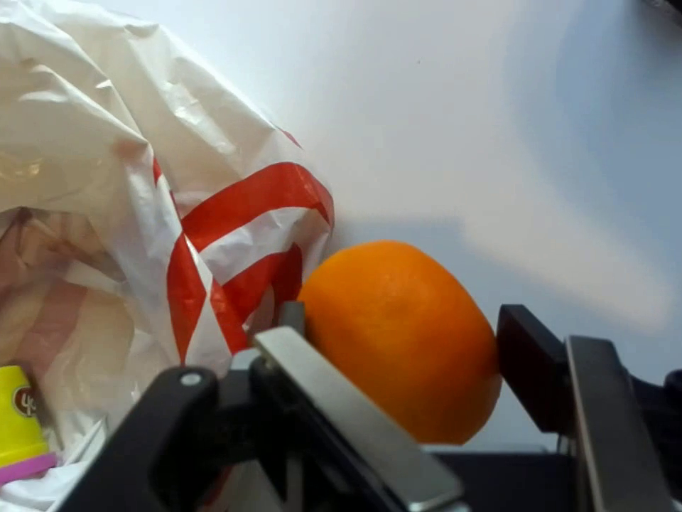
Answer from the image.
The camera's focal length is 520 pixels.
<question>I'd like the distance from the camera to point 326,447. A rough figure will do.</question>
<answer>90mm</answer>
<question>Depth estimate for point 543,290, please. A rough figure will do.</question>
<answer>291mm</answer>
<question>If you measured from the camera, would point 474,49 or point 184,279 be closer?</question>
<answer>point 184,279</answer>
<question>What distance is point 15,343 from the camera at? A rough figure will do.</question>
<answer>285mm</answer>
